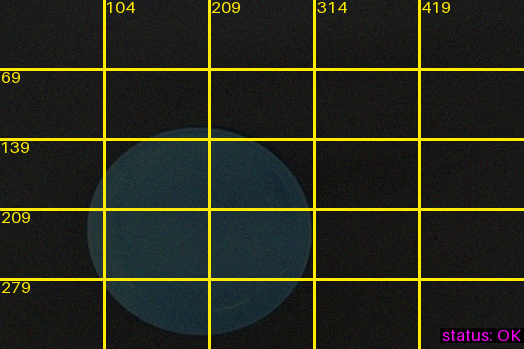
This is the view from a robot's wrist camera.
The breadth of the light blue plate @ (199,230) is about 187 mm.
